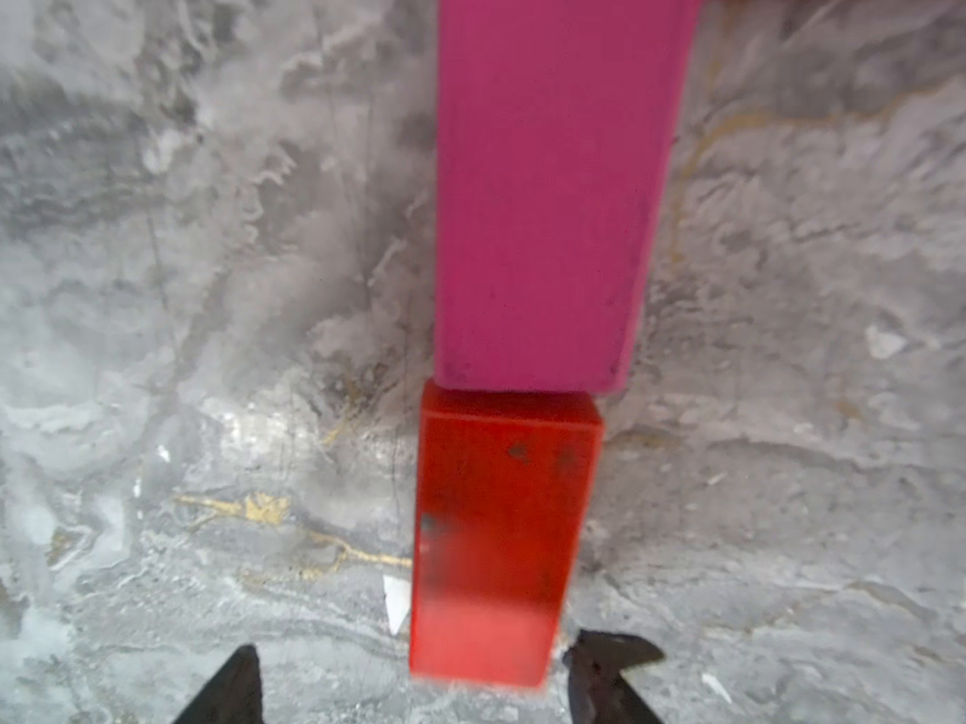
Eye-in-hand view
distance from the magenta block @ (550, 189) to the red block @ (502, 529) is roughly 5.0 cm
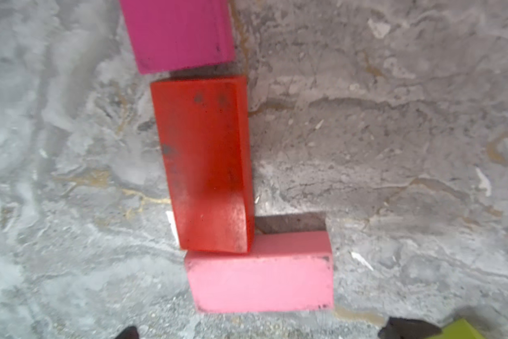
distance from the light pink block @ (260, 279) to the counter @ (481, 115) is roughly 9.8 cm
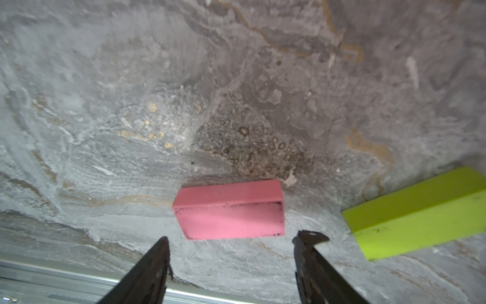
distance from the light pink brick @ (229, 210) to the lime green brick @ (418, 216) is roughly 9.1 cm
